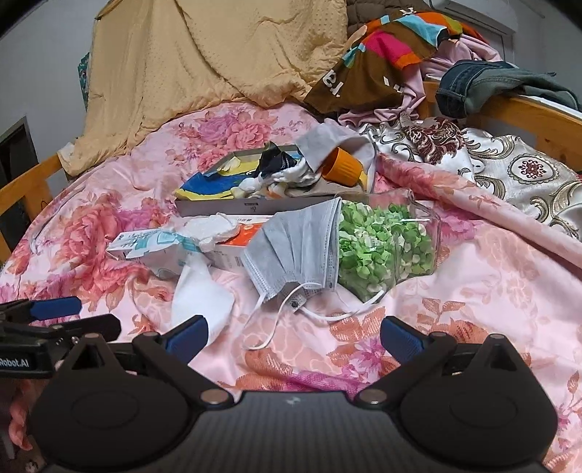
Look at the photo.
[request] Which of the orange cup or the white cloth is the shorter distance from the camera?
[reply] the white cloth
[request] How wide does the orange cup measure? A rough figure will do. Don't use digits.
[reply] two inches
